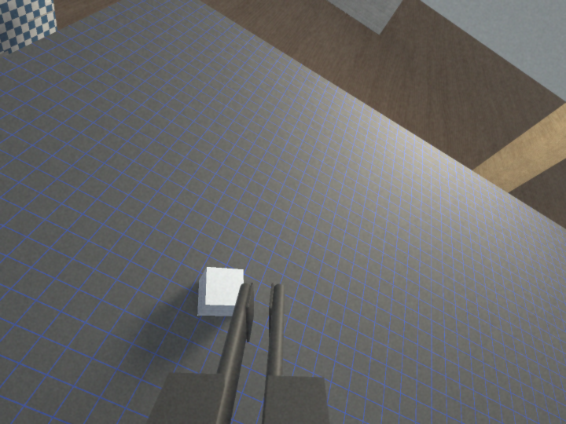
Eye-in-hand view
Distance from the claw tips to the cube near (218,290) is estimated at 12.3 cm.
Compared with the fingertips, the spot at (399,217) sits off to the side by 16.1 cm right.
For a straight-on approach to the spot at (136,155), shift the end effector 14.2 cm left and 2.9 cm up.
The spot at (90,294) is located 17.3 cm from the end effector's fingertips.
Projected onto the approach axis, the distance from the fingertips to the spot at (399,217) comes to 29.8 cm.
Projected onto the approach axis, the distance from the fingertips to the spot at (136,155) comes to 20.0 cm.
